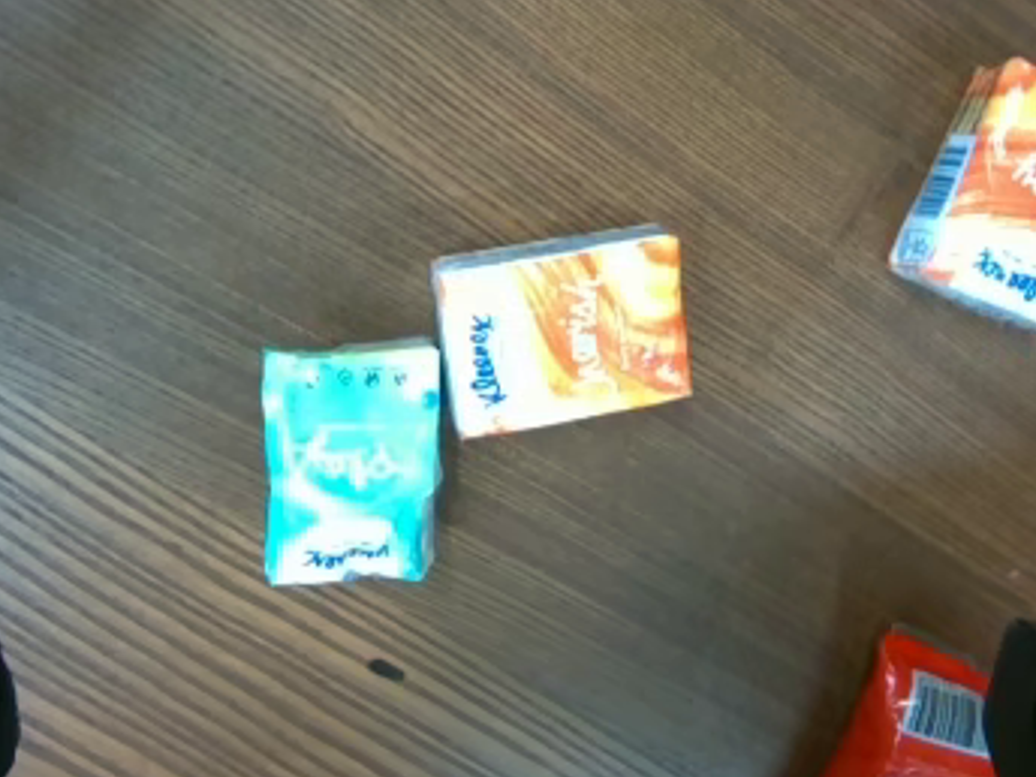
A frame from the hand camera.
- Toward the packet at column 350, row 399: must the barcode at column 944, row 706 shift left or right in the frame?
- Left
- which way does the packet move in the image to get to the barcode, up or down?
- Down
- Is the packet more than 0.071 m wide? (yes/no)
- No
